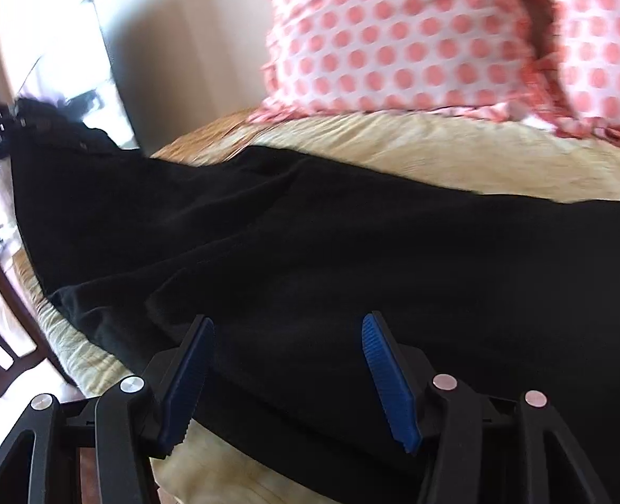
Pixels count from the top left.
- Which one is closer to the lens, the spot at (464, 111) or the spot at (315, 102), in this image? Return JSON.
- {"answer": "spot at (464, 111)"}
- What's farther from the viewpoint: the spot at (242, 8) or the bed at (269, 491)? Return JSON.
- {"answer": "spot at (242, 8)"}
- between the spot at (550, 352) and the spot at (238, 326) which is further from camera
Return JSON.
- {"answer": "spot at (238, 326)"}
- Range to the spot at (300, 229), in centimetres? Return JSON.
- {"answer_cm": 23.1}
- distance from camera to the spot at (434, 283), in centimetres? Return JSON.
- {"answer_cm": 17.6}
- Measure the straight-line distance from the spot at (550, 352) to the bed at (269, 491). In centimetres, please. Return JSON.
- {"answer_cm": 14.1}
